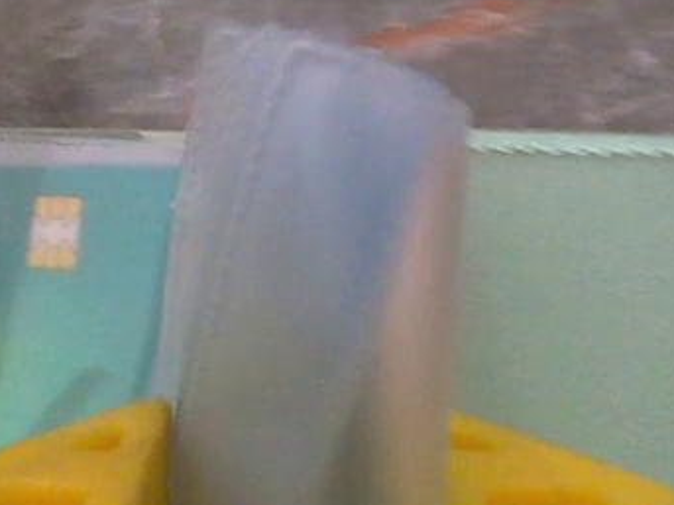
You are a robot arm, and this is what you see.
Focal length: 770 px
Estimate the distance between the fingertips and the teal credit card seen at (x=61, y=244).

4.6cm.

